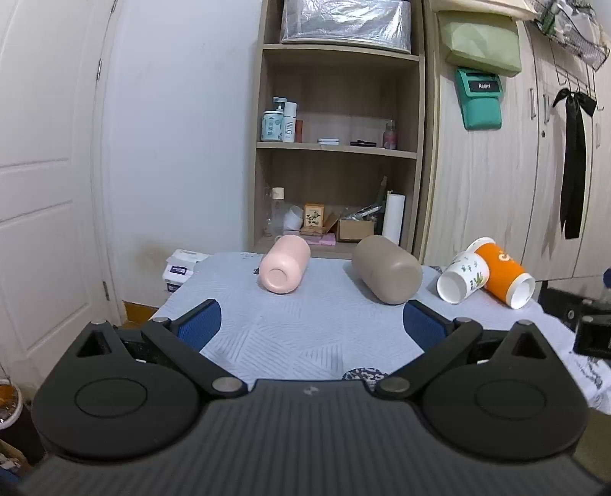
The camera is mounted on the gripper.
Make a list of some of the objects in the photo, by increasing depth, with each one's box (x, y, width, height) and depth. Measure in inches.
orange paper cup: [466, 237, 69, 72]; 14.1 in
white paper cup: [436, 252, 54, 52]; 14.6 in
pink cup: [259, 235, 51, 59]; 14.6 in
green pouch: [437, 11, 85, 66]; 19.4 in
teal bag: [456, 68, 47, 62]; 23.0 in
silver storage box: [281, 0, 130, 53]; 24.6 in
small cardboard box: [337, 219, 37, 22]; 36.0 in
small cardboard box: [163, 250, 46, 43]; 37.2 in
white paper cup: [283, 205, 21, 26]; 38.9 in

